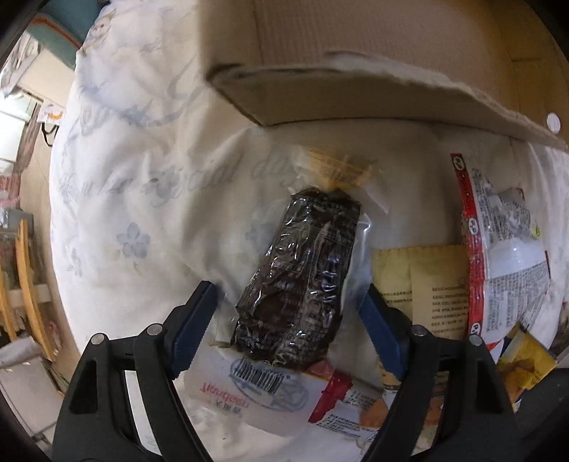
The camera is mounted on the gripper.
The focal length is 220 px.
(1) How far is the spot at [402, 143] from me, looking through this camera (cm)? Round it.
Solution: 10 centimeters
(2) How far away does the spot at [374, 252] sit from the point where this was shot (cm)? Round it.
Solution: 10 centimeters
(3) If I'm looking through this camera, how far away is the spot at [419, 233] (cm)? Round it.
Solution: 10 centimeters
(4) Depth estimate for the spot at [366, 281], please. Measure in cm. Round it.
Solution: 10 centimeters
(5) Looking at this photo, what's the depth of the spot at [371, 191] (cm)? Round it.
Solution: 11 centimeters
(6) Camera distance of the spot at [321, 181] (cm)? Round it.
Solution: 11 centimeters
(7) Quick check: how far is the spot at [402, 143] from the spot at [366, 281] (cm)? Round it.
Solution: 8 centimeters
